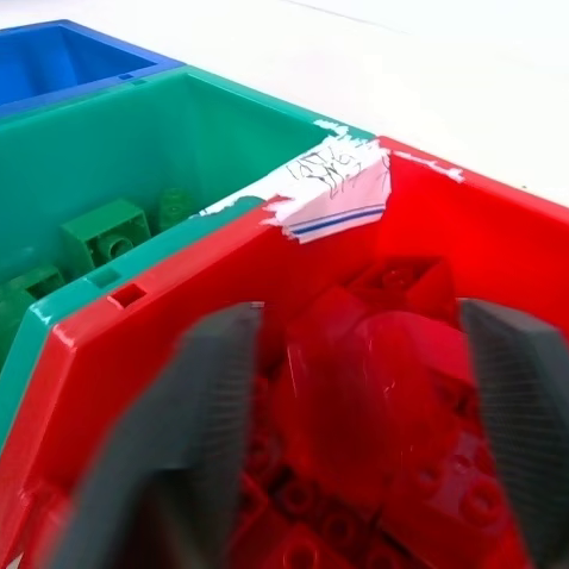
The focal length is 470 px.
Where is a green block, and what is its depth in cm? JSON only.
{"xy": [110, 230], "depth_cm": 21.9}
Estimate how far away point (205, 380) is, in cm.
6.8
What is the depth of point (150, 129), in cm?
23.1
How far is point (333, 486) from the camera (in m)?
0.134
